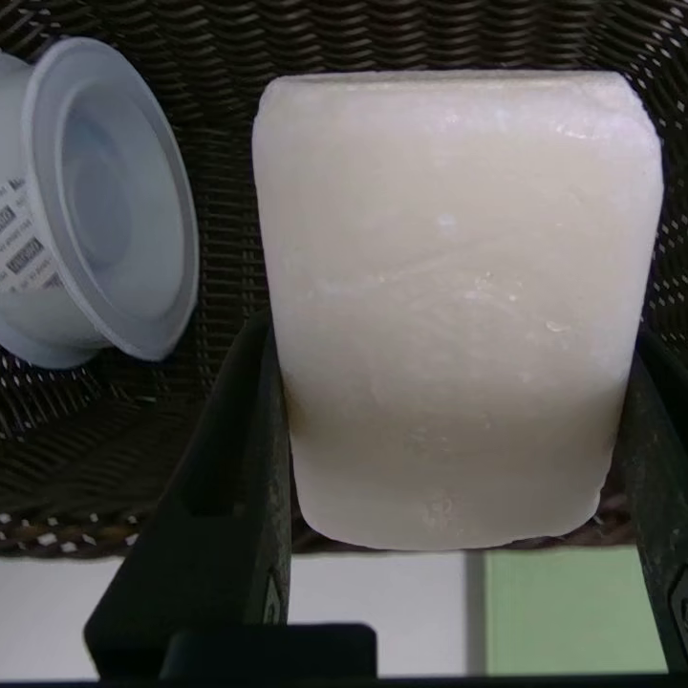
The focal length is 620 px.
<question>For which would a laser rangefinder at the camera measure a shorter light flight time: the pale white soap-like block at (455, 288) or the white plastic cup?</question>
<answer>The pale white soap-like block</answer>
<question>Relative to the white plastic cup, is steering to the right a move toward or away from it?</question>
<answer>Away from</answer>
<question>The arm sets a ruler down so it separates the white plastic cup from the pale white soap-like block at (455, 288). Which side of the ruler is the white plastic cup on in the image, right or left?</question>
<answer>Left</answer>
<question>If a hook dragged the pale white soap-like block at (455, 288) horizontally until it reached the nearer side edge of the picture, would it move left or right?</question>
<answer>Right</answer>
